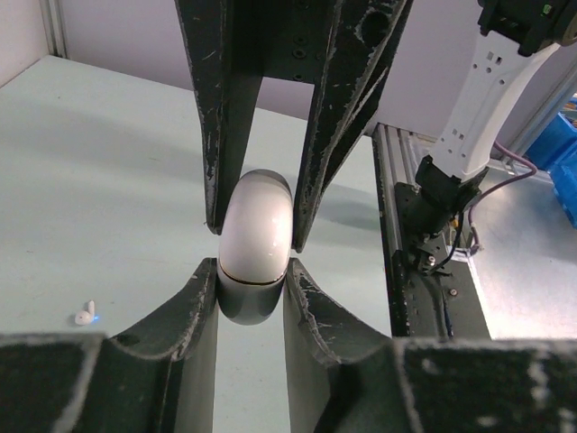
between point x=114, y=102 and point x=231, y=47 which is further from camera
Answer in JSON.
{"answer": "point x=114, y=102"}

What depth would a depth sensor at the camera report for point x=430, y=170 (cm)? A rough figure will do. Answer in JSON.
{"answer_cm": 57}

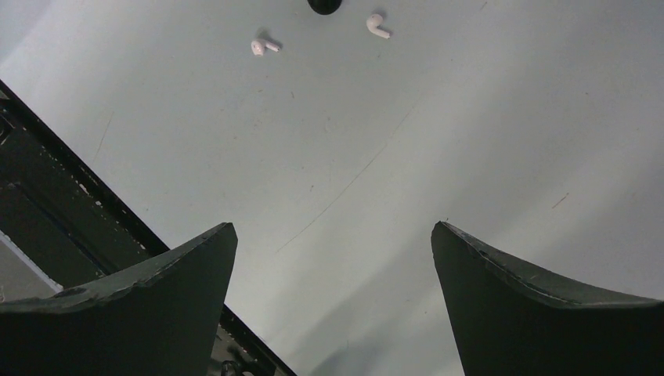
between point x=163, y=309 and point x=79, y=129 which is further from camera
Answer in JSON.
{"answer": "point x=79, y=129"}

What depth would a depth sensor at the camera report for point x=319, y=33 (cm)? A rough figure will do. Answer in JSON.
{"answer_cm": 38}

